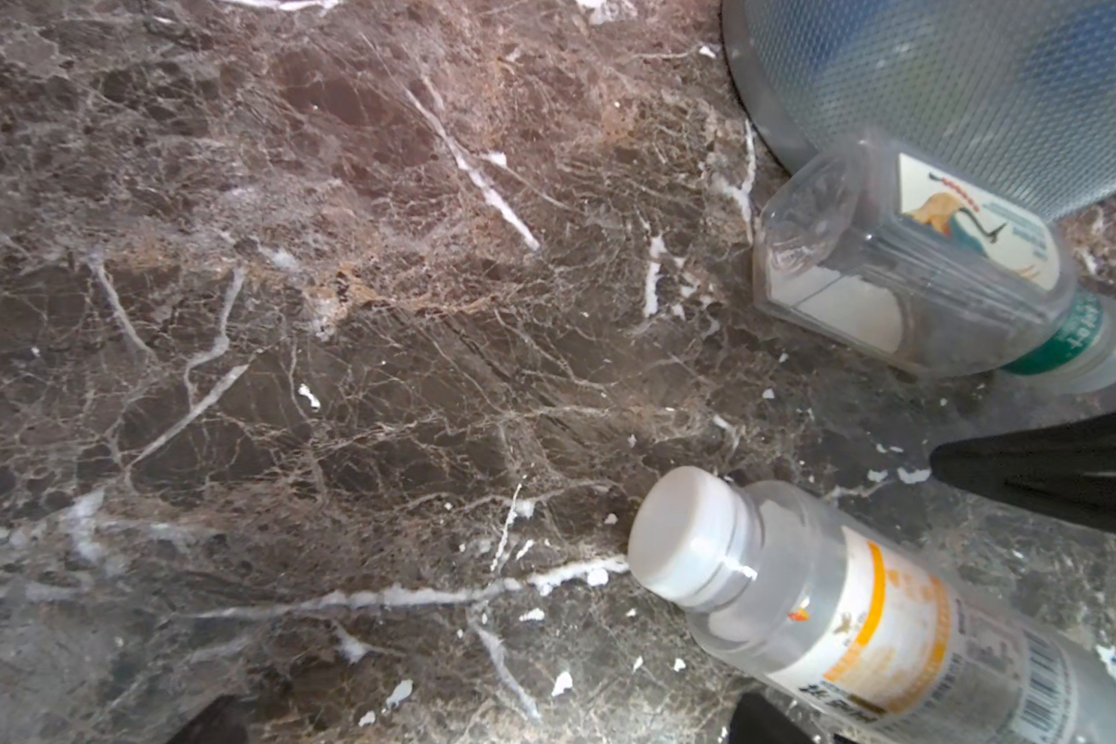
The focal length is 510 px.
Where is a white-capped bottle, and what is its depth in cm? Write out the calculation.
Pixel: (809, 603)
Edges: (839, 717), (923, 566)
Span in pixels = √((923 - 839)² + (717 - 566)²) = 173 px
Actual span ≈ 4.8 cm
Distance from the camera = focal length · actual span / span in pixels = 510 · 4.8 / 173 = 14.2 cm
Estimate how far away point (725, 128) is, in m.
0.253
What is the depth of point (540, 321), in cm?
20.4
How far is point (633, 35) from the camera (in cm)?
25.4
